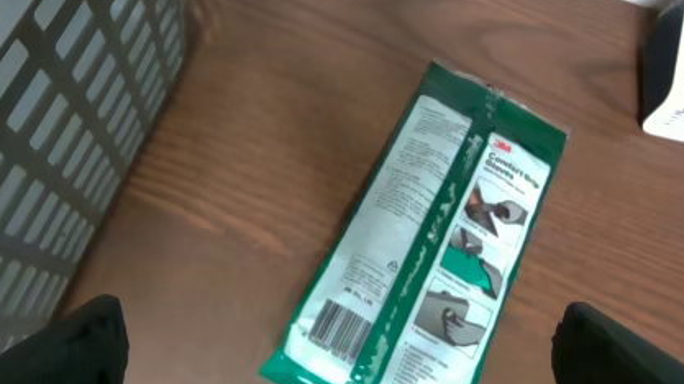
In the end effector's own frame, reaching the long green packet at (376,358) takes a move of 1 inch right, 9 inches down and 7 inches forward.
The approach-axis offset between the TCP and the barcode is 8 inches.
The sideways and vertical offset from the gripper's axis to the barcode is 0 inches left and 8 inches down.
